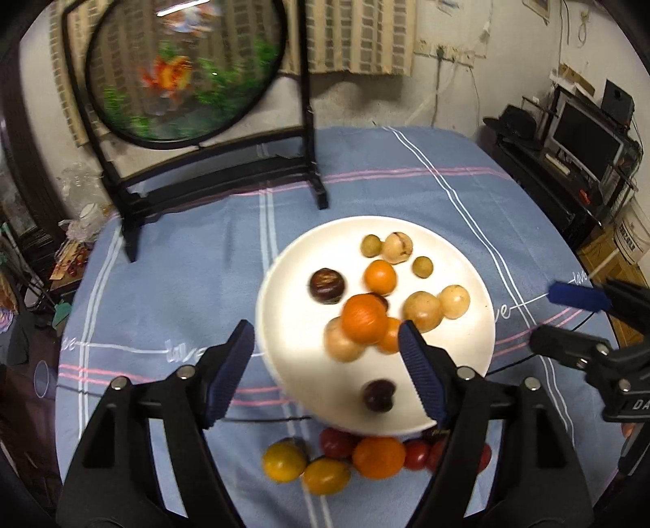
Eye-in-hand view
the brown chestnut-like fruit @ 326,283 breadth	3.8 cm
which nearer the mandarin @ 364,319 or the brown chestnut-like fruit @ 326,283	the mandarin
